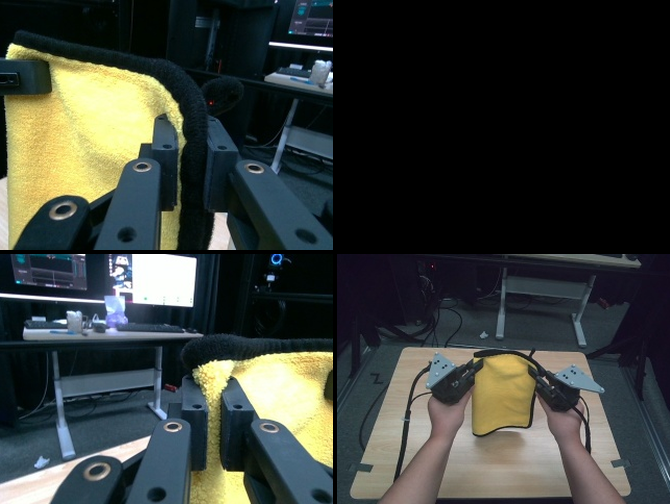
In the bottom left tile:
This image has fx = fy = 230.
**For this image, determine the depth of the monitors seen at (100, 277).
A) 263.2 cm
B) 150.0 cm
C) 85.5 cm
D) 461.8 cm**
B)

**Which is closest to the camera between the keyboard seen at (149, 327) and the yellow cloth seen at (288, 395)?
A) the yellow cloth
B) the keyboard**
A)

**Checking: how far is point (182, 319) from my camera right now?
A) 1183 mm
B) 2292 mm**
B)

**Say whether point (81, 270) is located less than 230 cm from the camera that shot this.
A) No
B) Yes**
B)

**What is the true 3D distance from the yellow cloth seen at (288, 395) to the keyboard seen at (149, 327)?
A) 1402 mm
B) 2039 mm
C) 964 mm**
A)

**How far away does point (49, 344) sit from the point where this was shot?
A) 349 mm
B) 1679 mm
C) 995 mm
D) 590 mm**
C)

